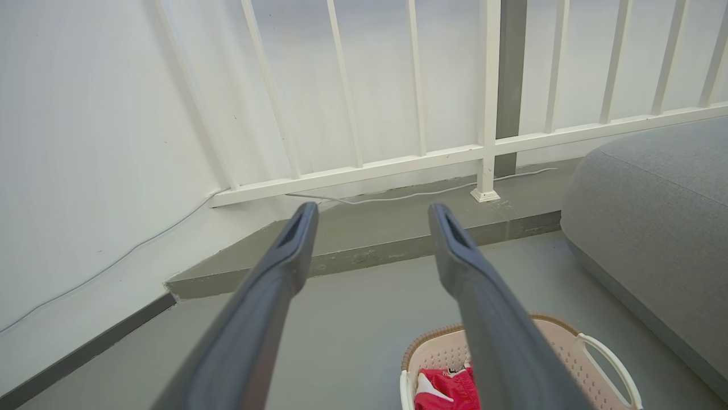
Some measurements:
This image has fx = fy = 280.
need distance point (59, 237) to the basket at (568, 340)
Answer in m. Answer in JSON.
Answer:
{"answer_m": 1.03}
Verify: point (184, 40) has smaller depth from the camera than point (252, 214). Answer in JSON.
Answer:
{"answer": true}
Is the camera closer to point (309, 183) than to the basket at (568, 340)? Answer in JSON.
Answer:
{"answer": false}
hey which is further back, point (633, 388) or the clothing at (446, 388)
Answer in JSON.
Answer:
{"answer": "clothing at (446, 388)"}
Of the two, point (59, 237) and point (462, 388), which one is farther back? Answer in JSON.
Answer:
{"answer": "point (59, 237)"}
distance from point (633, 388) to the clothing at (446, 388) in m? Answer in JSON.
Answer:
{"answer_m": 0.24}
